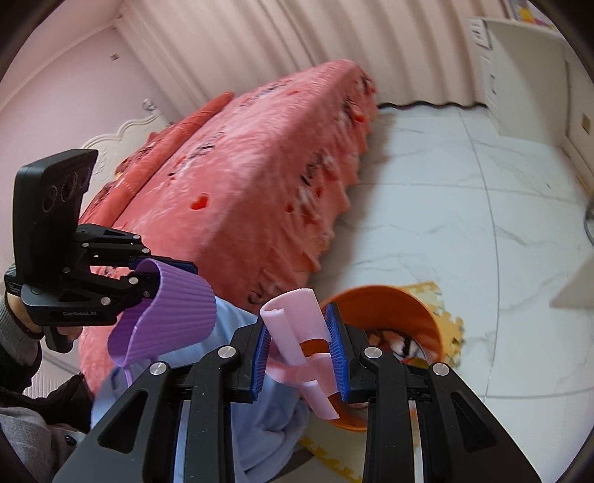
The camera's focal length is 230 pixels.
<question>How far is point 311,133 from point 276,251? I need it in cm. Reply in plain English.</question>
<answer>Somewhere around 38.0 centimetres.</answer>
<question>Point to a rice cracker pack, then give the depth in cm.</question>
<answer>No rice cracker pack in view, so I can't say.</answer>
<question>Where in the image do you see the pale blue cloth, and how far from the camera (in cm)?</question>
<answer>265,427, 28.1 centimetres</answer>
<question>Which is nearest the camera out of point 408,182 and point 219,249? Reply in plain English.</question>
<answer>Looks like point 219,249.</answer>
